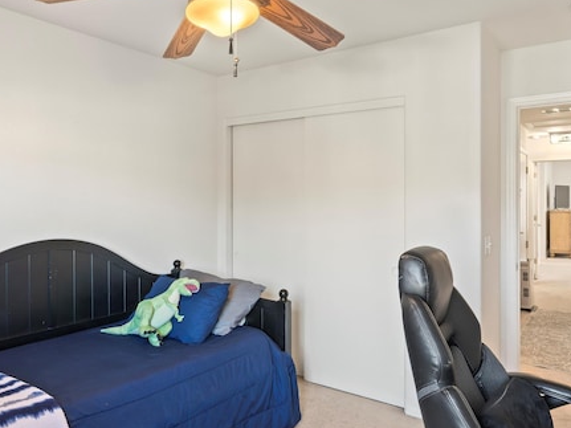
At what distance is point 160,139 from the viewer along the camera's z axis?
3527mm

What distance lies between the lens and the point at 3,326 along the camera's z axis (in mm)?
2453

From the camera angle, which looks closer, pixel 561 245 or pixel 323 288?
pixel 323 288

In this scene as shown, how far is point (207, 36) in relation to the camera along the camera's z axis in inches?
122

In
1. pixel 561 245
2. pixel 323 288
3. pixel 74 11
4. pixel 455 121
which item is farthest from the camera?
pixel 561 245

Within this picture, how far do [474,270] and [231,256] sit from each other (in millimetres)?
1913

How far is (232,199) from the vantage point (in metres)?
4.09

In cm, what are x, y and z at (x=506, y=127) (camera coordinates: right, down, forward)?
(156, -61, 359)

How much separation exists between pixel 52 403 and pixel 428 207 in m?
2.40

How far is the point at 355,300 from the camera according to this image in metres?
3.46

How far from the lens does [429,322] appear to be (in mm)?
1533

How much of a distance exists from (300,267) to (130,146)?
61.9 inches

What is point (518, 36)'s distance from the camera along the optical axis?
3.27 meters

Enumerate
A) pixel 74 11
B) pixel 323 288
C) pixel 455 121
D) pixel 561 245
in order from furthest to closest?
pixel 561 245 > pixel 323 288 > pixel 455 121 > pixel 74 11

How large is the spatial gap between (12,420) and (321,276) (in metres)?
2.36

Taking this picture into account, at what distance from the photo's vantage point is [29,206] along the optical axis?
266cm

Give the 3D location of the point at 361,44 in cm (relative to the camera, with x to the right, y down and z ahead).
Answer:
(50, -115, 334)

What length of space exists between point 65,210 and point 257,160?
1.64 metres

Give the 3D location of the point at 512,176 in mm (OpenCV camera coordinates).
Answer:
(1606, -264, 3612)

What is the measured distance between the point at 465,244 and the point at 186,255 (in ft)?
6.61

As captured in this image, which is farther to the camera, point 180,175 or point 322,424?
point 180,175

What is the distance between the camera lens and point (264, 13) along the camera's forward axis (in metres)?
1.87
